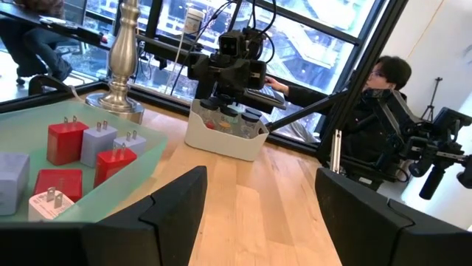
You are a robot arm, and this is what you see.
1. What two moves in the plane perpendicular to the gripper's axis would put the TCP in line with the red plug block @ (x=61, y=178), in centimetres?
It's 22.7 centimetres left and 9.3 centimetres down in the gripper's frame.
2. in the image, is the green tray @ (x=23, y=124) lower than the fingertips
No.
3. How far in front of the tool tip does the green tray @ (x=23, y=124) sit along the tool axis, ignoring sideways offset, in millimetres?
The green tray @ (x=23, y=124): 228 millimetres.
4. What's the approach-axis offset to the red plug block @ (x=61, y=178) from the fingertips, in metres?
Close to 0.157 metres.
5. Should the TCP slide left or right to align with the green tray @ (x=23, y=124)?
Left!
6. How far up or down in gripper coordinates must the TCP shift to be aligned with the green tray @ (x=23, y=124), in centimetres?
The TCP, moving up or down in the gripper frame to center on the green tray @ (x=23, y=124), needs to go 4.6 centimetres down.
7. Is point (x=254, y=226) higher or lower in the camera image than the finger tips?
In the camera image, point (x=254, y=226) appears lower than the finger tips.
